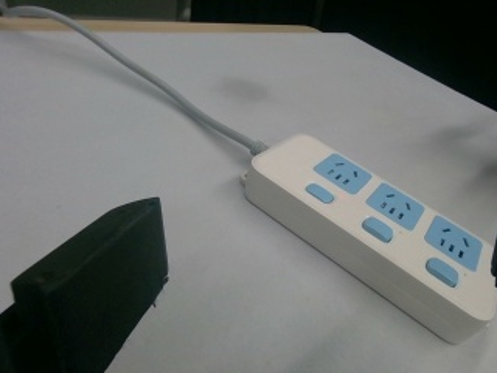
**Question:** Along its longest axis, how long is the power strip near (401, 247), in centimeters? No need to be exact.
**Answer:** 16 centimeters

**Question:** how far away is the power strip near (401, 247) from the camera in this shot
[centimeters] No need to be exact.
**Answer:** 19 centimeters

